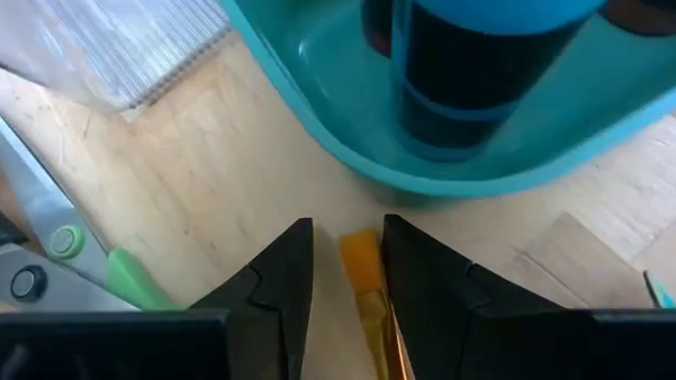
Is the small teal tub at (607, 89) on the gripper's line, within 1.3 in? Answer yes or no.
No.
